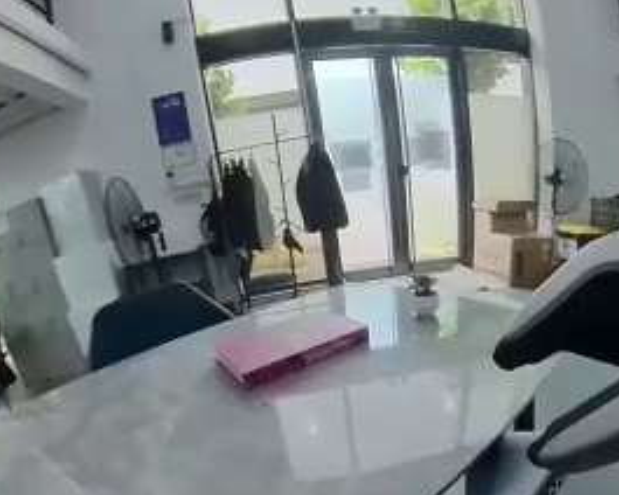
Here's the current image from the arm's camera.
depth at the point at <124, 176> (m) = 3.40
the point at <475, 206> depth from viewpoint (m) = 3.76
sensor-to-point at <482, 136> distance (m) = 3.85
